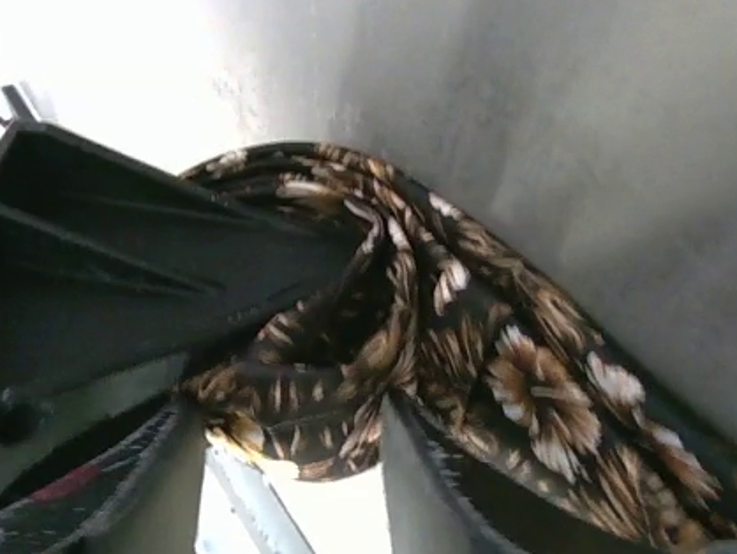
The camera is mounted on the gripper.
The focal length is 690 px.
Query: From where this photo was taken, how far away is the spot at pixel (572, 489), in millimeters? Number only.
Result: 92
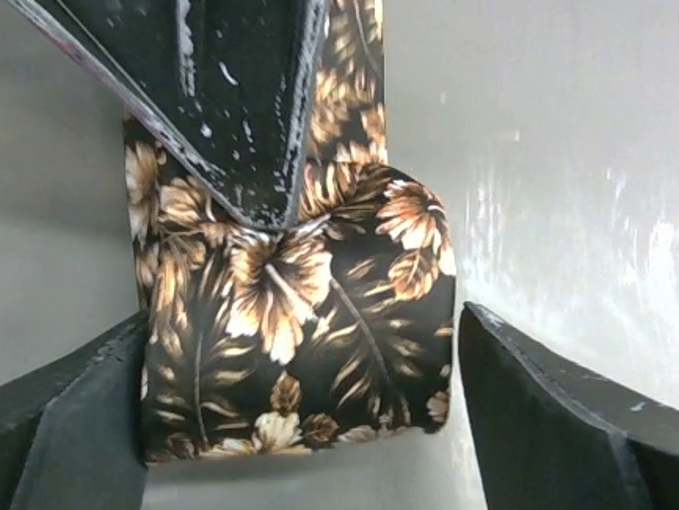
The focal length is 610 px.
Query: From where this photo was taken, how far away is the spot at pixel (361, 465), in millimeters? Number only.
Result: 162
